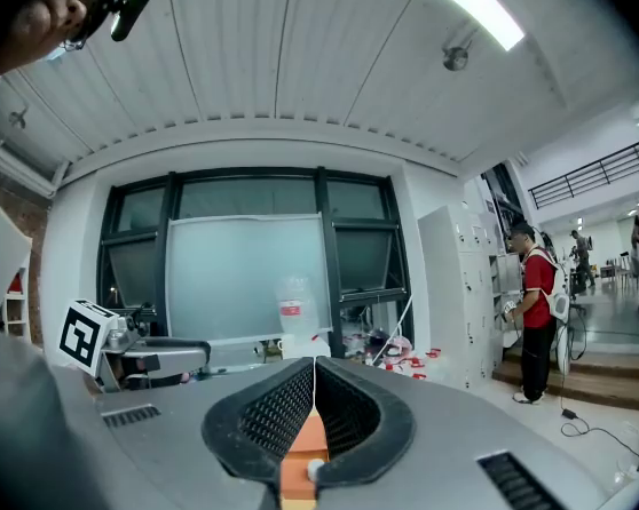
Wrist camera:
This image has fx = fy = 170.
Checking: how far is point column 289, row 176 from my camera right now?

It's roughly 191.6 centimeters from the lens.

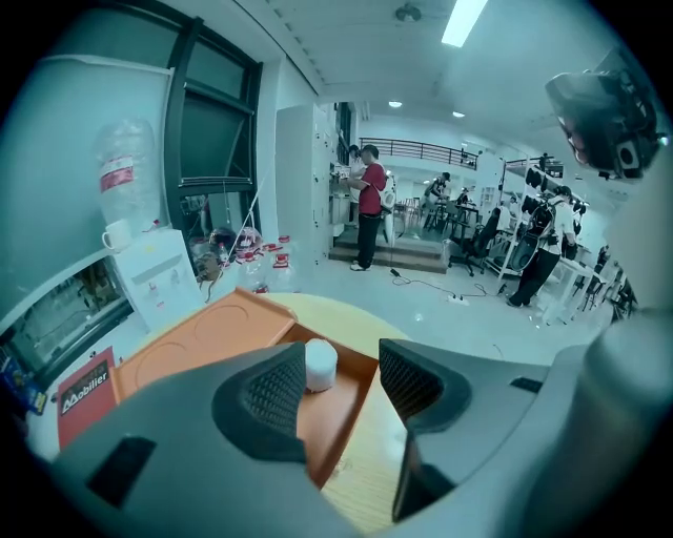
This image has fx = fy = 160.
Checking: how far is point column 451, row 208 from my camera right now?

It's roughly 278.1 centimeters from the lens.

